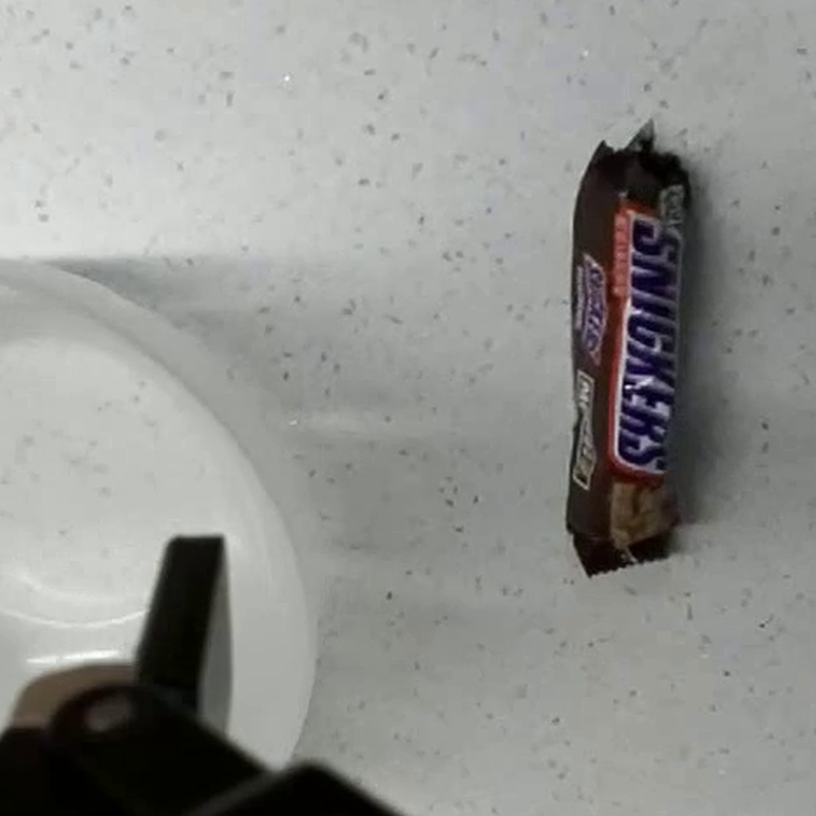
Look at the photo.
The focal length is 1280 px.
Give your best guess for how wide the candy bar near (628, 364) is. (Unit: mm)
32
Longest side of the candy bar near (628, 364) — how long, in mm?
135
Depth reading at the candy bar near (628, 364), in mm?
364
